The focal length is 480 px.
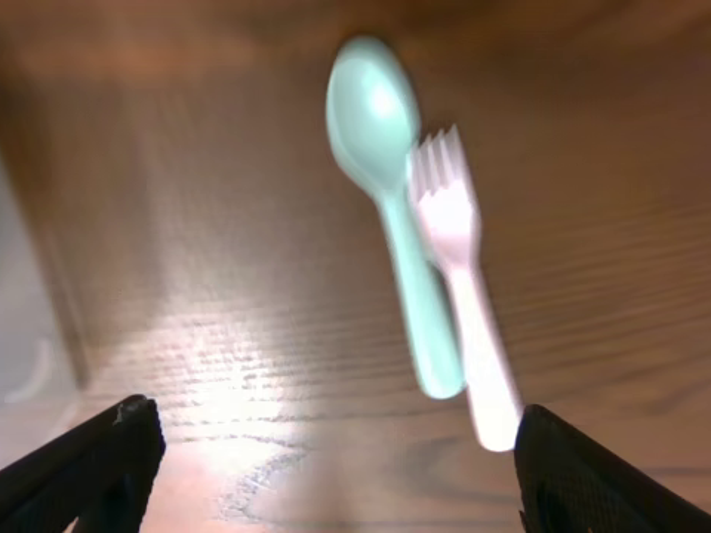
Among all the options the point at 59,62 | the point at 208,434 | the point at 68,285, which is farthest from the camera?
the point at 208,434

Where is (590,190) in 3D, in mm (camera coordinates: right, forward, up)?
(104, 217, 34)

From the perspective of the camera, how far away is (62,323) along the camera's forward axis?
21.4 centimetres

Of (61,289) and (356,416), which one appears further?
(356,416)

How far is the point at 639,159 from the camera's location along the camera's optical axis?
215 mm

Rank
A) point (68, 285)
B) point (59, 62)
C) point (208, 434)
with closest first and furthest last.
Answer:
point (59, 62), point (68, 285), point (208, 434)

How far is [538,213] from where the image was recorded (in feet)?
0.714

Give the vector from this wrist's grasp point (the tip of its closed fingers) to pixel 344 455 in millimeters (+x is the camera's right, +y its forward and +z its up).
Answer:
(-1, 154, -63)

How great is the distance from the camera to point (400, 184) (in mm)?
202

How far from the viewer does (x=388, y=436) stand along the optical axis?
0.247m

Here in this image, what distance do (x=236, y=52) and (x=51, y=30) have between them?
7.2cm

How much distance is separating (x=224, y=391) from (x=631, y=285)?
0.202 meters

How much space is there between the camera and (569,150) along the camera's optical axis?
0.691 ft

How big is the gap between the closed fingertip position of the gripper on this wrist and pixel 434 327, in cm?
13.7

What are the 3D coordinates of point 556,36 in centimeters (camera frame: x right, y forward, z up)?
(8.1, 19.6, 9.3)

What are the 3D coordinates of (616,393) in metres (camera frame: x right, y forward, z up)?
(0.133, 0.251, -0.065)

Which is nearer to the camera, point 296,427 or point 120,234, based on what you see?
point 120,234

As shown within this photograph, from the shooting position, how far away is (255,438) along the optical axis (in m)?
0.241

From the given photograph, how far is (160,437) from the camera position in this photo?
0.096m

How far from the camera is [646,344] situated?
24.3 centimetres

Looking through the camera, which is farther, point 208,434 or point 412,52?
point 208,434

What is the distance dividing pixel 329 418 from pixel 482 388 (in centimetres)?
7.7

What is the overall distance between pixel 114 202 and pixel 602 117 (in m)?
0.211

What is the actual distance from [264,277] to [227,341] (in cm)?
3.7

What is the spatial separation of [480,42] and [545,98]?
0.119ft

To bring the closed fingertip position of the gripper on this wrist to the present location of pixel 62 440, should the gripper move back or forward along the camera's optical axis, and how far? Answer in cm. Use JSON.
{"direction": "back", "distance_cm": 2.5}

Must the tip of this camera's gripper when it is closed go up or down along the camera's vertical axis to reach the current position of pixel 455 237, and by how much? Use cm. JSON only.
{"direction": "up", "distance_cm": 4.7}
